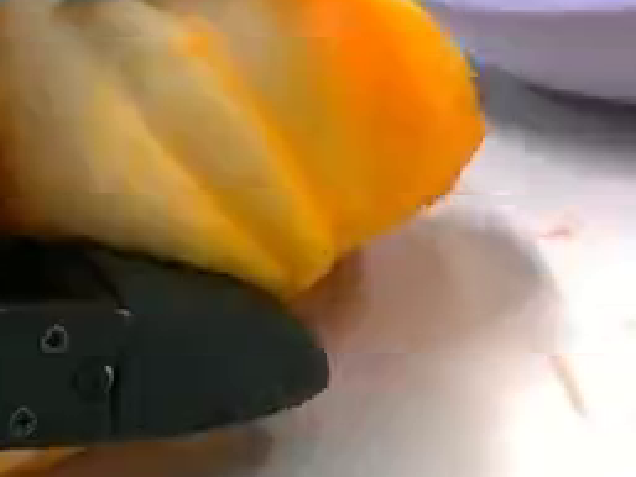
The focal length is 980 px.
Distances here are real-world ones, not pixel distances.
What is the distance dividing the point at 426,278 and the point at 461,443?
4.2 cm

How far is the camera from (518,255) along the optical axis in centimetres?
15.5

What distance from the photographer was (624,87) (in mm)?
180

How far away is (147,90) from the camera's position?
0.360 feet

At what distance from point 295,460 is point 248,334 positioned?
0.018 meters

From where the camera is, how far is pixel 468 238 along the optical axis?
0.539ft

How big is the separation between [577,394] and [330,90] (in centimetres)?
4.6

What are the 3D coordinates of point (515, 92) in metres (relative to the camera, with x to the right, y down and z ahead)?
(0.043, -0.033, 0.225)

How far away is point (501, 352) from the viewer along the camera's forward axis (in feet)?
0.435

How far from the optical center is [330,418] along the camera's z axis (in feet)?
0.419

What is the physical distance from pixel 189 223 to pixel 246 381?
0.019 metres

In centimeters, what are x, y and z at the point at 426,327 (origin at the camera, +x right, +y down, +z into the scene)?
(1.4, 1.2, 14.3)

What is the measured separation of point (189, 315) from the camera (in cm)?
10.6

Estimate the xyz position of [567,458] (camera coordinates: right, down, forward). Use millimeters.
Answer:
(25, 23, 112)

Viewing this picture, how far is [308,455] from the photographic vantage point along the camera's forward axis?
0.121 metres

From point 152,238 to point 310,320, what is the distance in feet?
0.160

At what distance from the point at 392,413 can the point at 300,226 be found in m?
0.026

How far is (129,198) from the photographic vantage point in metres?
0.107
